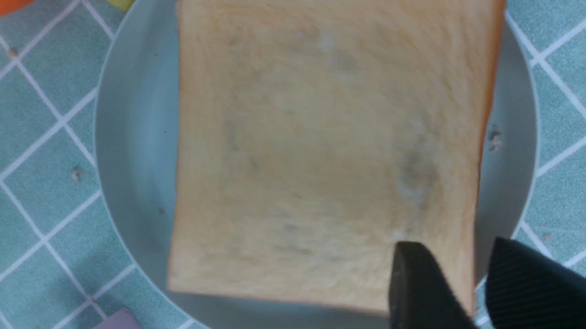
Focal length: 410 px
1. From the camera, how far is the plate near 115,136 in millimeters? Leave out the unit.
192
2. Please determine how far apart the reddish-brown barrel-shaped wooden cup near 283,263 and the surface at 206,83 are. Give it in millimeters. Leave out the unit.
No reddish-brown barrel-shaped wooden cup in this image
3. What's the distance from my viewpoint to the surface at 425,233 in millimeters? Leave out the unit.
151
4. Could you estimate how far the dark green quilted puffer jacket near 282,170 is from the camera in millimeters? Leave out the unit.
Dark green quilted puffer jacket not found
